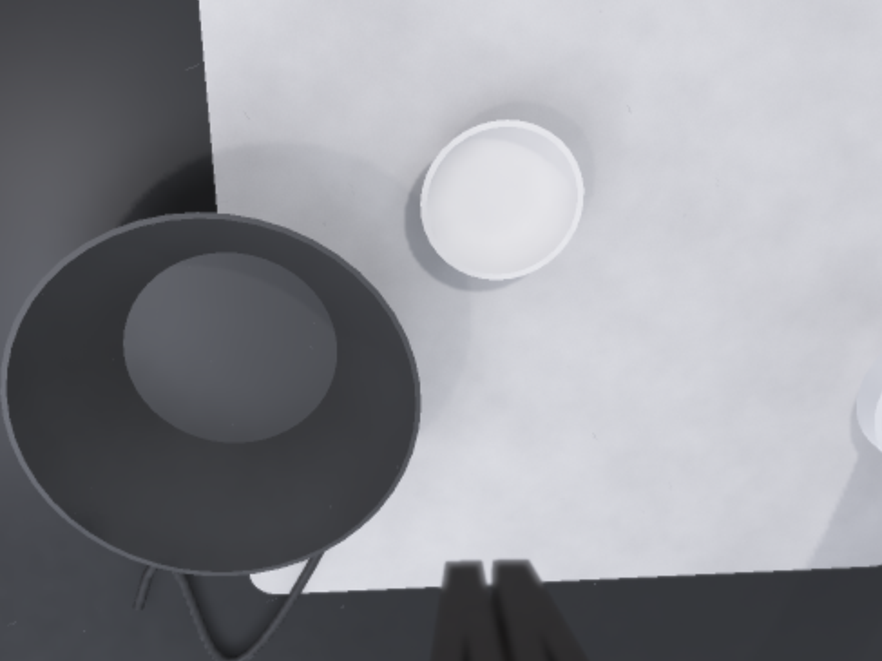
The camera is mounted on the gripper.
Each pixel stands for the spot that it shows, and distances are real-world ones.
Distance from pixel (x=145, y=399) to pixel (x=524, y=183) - 23 centimeters
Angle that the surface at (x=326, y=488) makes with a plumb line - 30°
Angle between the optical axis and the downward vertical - 26°
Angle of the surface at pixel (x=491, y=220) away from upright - 90°
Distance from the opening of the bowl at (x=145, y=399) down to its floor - 6 centimeters
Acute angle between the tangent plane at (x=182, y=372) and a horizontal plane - 0°
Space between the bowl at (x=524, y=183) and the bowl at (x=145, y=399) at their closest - 4 centimeters
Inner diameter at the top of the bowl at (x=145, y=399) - 19 centimeters
